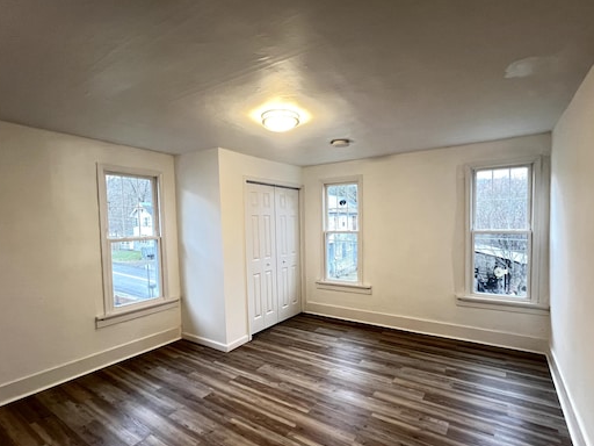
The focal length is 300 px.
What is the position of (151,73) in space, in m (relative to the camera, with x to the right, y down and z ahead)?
(-0.84, -0.86, 1.89)

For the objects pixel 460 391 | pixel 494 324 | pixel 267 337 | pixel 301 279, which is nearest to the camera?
pixel 460 391

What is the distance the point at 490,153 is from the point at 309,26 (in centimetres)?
290

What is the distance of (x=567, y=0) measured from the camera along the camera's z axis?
3.97 feet

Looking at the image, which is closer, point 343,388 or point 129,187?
point 343,388

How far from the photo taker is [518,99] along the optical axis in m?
2.21

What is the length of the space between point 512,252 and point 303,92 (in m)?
2.96

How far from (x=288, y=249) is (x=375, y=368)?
87.8 inches

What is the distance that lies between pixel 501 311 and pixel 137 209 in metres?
4.44

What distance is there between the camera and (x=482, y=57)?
1.65 metres

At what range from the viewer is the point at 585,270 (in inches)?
68.7

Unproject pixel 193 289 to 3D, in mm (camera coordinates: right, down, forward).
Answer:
(-1311, 865, 3925)

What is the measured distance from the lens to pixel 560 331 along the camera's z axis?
243cm

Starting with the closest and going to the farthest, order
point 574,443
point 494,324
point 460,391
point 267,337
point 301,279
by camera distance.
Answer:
point 574,443 < point 460,391 < point 494,324 < point 267,337 < point 301,279

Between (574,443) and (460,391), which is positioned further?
(460,391)

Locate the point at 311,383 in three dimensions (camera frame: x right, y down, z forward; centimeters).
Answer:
(14, 152, 277)

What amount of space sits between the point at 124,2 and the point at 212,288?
9.60ft

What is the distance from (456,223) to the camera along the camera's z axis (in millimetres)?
3585

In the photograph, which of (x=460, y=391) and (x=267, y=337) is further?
(x=267, y=337)

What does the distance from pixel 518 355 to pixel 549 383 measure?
560 mm

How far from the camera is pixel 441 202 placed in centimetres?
369

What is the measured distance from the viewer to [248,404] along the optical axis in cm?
250

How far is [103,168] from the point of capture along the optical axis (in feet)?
11.2
